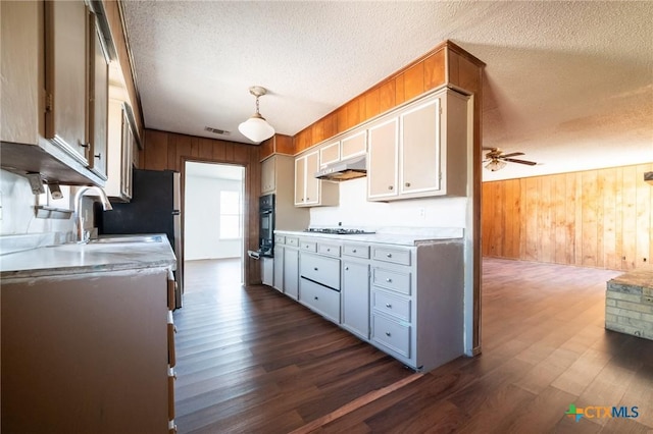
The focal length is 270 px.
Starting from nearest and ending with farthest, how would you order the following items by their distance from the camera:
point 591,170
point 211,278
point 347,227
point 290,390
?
point 290,390 → point 347,227 → point 211,278 → point 591,170

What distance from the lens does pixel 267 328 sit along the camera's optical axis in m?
2.79

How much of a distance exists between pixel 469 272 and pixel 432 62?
5.85 ft

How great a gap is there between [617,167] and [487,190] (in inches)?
111

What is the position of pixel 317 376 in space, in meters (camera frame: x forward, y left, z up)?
(1.94, 0.06, -1.14)

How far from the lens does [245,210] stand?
4.90m

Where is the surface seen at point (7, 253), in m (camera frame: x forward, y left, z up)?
(1.18, 1.39, -0.16)

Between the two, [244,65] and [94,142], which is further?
[244,65]

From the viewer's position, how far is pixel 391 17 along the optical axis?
73.7 inches

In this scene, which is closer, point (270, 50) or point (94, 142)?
point (94, 142)

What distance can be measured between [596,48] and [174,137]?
514 centimetres

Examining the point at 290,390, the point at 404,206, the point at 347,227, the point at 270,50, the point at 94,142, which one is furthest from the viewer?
the point at 347,227

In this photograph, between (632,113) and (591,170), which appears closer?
(632,113)

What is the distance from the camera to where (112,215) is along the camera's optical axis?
3.10m

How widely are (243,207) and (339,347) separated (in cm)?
328

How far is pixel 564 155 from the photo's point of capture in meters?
5.32

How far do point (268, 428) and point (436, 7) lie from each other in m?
2.73

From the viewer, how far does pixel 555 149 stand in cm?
493

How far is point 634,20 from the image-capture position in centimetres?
184

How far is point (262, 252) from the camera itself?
4566 mm

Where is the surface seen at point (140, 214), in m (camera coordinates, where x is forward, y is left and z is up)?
(3.26, 2.24, 0.03)

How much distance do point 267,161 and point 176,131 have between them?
59.3 inches

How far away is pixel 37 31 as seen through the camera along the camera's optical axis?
0.83 m
